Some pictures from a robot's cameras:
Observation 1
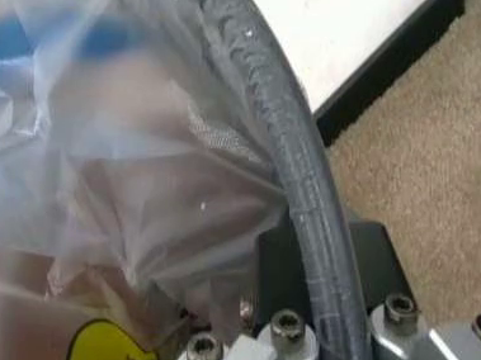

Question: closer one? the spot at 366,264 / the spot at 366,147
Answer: spot at 366,264

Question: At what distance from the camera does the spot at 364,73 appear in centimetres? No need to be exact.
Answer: 53

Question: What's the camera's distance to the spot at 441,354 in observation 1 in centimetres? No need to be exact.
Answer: 7

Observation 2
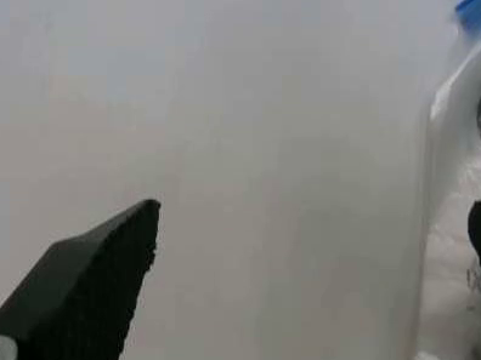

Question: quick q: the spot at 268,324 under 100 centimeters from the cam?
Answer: yes

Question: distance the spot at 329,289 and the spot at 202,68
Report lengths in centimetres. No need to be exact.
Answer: 27

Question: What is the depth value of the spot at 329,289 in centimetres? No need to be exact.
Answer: 51

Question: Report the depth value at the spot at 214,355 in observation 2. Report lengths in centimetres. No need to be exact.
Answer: 57

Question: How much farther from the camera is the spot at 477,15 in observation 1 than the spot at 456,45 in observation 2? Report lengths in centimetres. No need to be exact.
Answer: 11

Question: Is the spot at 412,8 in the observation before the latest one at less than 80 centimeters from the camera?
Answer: yes

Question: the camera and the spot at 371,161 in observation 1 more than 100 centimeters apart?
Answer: no

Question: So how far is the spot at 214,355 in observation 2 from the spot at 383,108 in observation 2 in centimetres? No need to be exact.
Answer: 35

